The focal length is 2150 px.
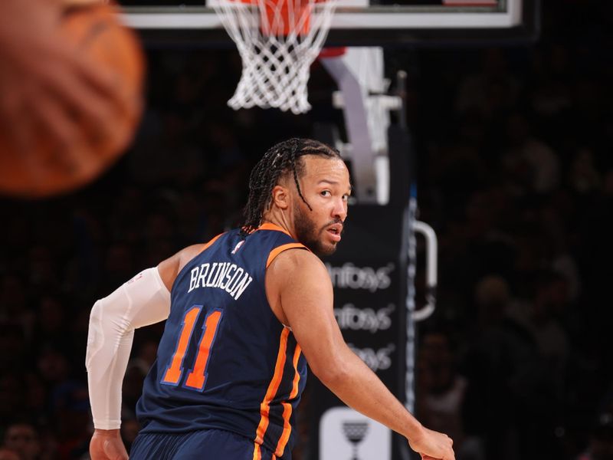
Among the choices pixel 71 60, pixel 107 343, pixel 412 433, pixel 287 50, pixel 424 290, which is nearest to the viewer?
pixel 71 60

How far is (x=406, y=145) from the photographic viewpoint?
1134cm

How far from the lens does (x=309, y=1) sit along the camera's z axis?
934 cm

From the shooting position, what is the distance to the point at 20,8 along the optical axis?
134 inches

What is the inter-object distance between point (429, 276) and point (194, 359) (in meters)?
5.49

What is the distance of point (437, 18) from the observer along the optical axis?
937 cm

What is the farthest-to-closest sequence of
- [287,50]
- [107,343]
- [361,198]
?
[361,198] → [287,50] → [107,343]

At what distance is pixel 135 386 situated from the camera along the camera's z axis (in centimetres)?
1387

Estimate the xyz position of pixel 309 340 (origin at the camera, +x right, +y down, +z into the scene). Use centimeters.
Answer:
(1, 31, 601)

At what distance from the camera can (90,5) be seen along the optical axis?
3836 mm

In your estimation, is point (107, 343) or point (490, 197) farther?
point (490, 197)

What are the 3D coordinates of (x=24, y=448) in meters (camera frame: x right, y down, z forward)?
(-1.75, 1.35, 13.28)

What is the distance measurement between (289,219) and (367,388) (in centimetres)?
100

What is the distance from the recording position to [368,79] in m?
11.9

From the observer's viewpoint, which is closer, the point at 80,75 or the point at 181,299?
the point at 80,75

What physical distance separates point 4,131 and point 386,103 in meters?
8.69

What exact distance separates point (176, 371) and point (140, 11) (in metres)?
3.49

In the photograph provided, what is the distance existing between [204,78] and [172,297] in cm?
1356

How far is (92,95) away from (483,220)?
1344 cm

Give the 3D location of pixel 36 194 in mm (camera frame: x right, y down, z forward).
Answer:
(-484, -64, 3852)

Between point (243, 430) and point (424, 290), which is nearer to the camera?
point (243, 430)

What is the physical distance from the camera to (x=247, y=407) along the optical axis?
6328mm

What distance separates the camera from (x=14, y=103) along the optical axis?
11.3 feet
